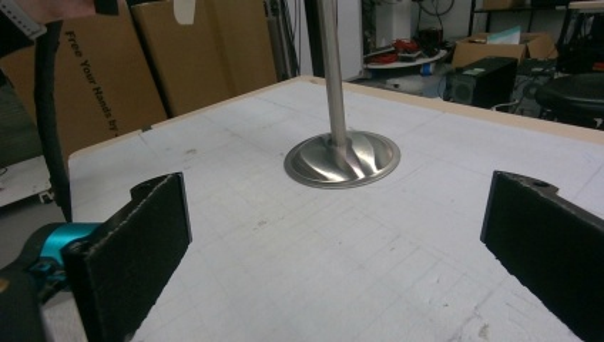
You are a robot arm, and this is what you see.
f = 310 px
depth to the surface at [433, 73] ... 272 cm
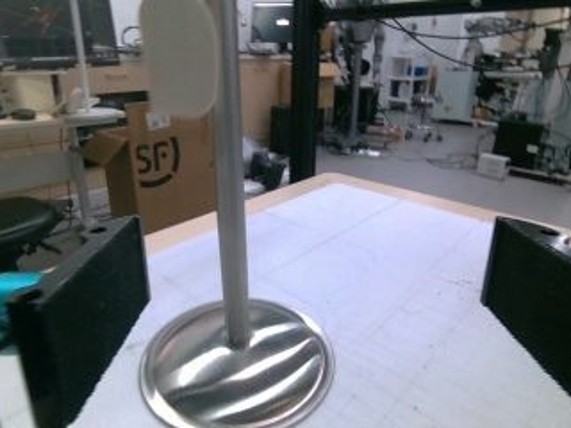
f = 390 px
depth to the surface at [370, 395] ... 27 cm
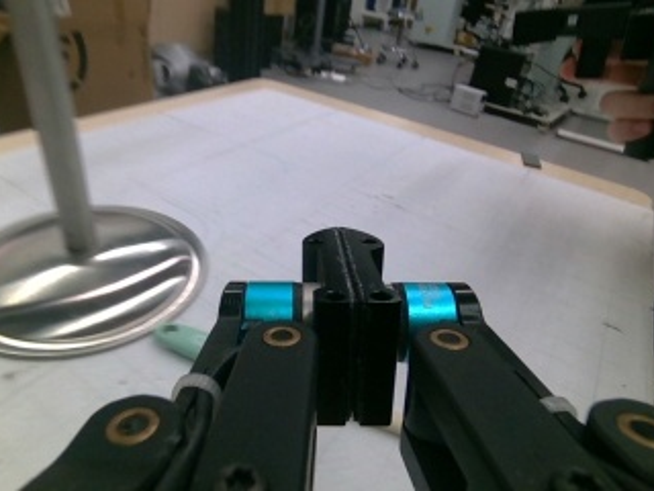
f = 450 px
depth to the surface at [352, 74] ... 382 cm
